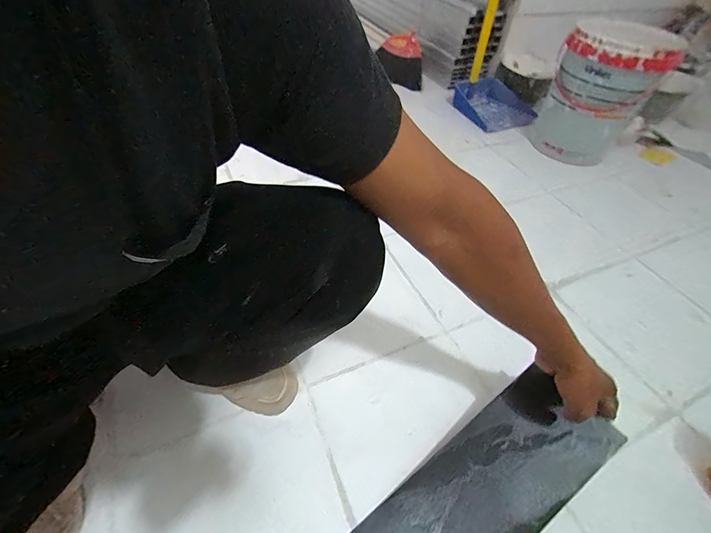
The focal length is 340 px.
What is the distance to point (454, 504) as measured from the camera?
487mm

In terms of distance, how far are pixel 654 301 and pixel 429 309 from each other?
55.5 cm

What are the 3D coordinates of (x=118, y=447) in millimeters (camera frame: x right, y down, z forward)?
(-367, 281, 537)

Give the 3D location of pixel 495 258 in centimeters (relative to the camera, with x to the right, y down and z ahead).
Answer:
(13.9, -0.8, 33.9)

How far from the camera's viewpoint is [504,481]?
1.614 ft

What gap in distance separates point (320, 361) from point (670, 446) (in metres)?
0.610

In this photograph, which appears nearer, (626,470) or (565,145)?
(626,470)

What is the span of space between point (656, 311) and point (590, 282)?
0.470 feet

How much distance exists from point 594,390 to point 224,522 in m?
0.521

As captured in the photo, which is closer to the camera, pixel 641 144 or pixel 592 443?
pixel 592 443

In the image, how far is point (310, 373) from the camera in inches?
24.62

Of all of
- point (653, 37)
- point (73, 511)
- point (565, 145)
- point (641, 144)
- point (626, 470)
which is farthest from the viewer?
point (641, 144)

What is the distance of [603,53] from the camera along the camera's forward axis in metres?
1.005

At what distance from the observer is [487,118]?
1520mm

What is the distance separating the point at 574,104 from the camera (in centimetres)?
113.6

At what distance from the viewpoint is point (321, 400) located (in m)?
0.599

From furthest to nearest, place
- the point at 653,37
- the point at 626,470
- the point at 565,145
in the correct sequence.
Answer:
1. the point at 565,145
2. the point at 653,37
3. the point at 626,470

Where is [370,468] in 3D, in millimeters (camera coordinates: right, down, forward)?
(24, 314, 535)

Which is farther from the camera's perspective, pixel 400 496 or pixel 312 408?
pixel 312 408

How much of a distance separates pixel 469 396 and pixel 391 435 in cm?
15.6

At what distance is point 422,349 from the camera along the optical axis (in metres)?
0.670

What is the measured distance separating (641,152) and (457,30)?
2.967 ft

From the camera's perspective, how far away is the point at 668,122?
1316mm
